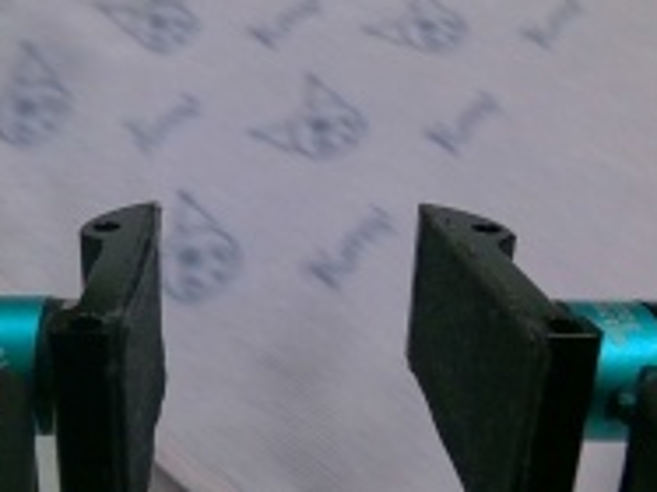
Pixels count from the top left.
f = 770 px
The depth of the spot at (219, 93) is twenty-two centimetres.
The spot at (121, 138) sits twenty centimetres from the camera.
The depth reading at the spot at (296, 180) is twenty centimetres.
